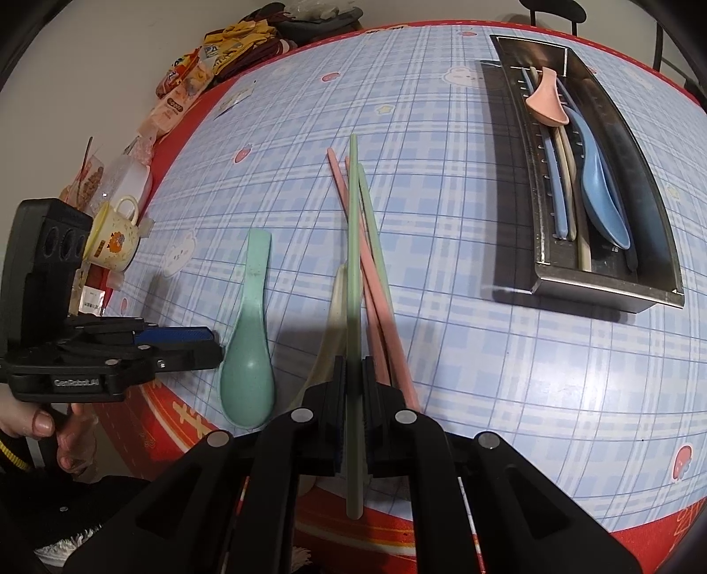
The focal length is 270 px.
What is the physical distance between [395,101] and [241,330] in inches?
9.69

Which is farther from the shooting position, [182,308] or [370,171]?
[182,308]

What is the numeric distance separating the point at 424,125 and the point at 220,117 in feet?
1.278

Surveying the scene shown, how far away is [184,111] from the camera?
0.522m

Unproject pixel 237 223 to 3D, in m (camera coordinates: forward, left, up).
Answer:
(0.231, 0.106, 0.065)

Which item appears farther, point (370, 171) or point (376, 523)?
point (370, 171)

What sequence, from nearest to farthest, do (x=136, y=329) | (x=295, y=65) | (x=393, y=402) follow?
(x=393, y=402) < (x=136, y=329) < (x=295, y=65)

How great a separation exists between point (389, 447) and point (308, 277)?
130 mm

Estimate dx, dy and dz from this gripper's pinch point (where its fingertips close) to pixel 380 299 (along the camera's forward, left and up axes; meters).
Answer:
(0.015, -0.014, 0.034)

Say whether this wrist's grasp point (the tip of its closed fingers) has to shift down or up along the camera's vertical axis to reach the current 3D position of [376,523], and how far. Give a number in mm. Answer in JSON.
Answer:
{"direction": "down", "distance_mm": 94}

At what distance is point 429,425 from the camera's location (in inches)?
2.91

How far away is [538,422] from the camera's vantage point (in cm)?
10.2

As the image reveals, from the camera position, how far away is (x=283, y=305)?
0.181m

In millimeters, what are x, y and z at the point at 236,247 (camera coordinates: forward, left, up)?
(220, 101, 40)

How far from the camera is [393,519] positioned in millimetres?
111

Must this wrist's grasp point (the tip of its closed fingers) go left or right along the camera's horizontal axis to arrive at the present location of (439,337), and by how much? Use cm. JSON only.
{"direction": "right", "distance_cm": 4.6}

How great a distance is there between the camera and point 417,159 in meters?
0.180

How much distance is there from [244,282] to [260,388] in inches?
3.12

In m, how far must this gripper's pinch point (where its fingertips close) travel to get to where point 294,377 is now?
0.051

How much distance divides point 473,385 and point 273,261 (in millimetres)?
158

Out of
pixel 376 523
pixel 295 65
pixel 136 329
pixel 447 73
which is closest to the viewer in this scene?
pixel 376 523

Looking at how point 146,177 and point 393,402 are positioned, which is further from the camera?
point 146,177

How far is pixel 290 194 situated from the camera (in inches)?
8.50

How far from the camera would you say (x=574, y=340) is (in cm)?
10.7

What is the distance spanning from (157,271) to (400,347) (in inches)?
11.94

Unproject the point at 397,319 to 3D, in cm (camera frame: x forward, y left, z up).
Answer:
(14.9, -2.5, -1.4)

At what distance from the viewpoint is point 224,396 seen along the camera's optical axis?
6.56 inches
